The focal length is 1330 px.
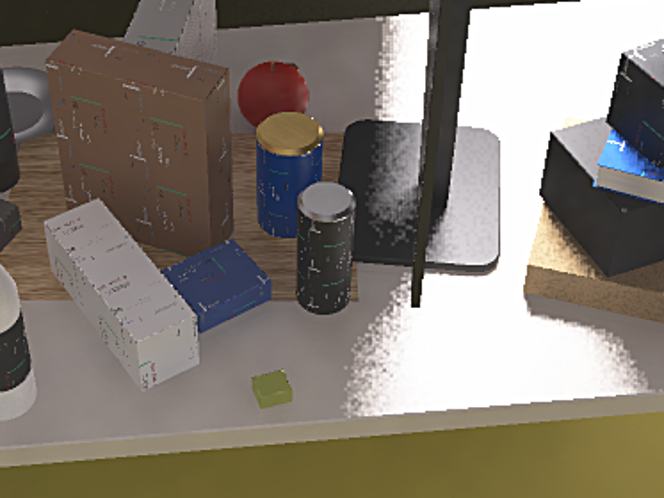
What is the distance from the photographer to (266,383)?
121.6 centimetres

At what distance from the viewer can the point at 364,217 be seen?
1.387 metres

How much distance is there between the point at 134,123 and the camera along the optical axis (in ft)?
4.095

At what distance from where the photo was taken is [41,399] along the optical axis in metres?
1.215

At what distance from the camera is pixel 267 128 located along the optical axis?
1.310 metres

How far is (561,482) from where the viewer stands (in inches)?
90.08

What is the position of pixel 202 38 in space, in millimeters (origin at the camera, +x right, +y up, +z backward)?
(-145, 236, -1477)

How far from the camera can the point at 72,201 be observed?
1361mm

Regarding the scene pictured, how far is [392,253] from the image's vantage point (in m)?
1.351

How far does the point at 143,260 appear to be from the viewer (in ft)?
4.098
